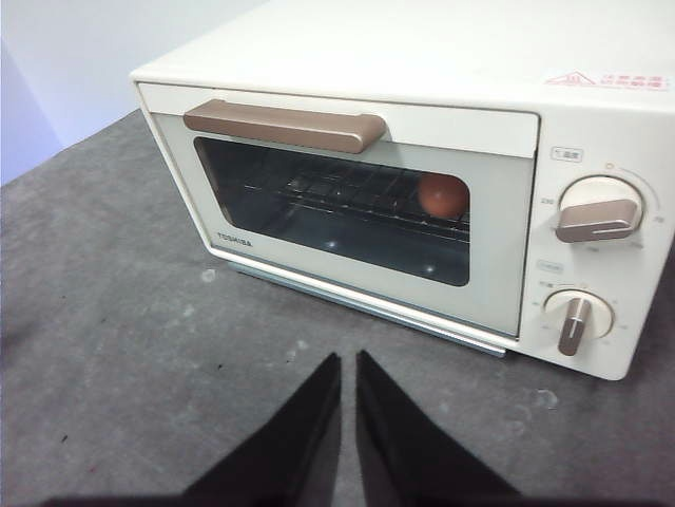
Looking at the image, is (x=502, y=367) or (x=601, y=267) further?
(x=502, y=367)

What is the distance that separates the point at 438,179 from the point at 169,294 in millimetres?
290

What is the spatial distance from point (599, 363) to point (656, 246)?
9.6cm

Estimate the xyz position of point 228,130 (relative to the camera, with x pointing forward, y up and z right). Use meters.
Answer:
(0.295, 0.075, -0.073)

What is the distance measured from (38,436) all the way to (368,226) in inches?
12.64

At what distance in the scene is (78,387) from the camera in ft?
1.285

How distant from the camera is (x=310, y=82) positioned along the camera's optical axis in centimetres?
27.8

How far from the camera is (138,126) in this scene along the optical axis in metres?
0.804

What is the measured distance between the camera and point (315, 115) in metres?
0.272

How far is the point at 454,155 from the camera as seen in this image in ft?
0.841

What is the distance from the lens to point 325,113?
10.77 inches

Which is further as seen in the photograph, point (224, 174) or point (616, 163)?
point (224, 174)

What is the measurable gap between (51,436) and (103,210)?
32.6 centimetres

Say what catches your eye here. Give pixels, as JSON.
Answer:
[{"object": "oven", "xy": [422, 181]}]

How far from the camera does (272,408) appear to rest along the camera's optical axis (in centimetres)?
35.0

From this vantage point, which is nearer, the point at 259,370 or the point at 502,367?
the point at 502,367

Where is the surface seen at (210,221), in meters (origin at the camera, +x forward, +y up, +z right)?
(0.439, 0.028, -0.125)

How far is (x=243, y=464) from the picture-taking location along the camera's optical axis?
73mm
